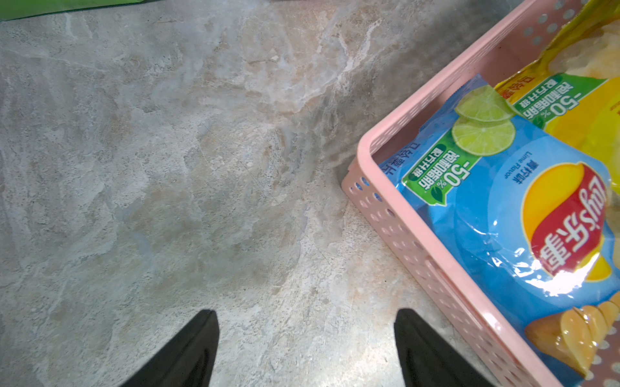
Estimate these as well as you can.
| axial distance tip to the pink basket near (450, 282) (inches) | 1.3 |
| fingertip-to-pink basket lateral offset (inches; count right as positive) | 3.5 |
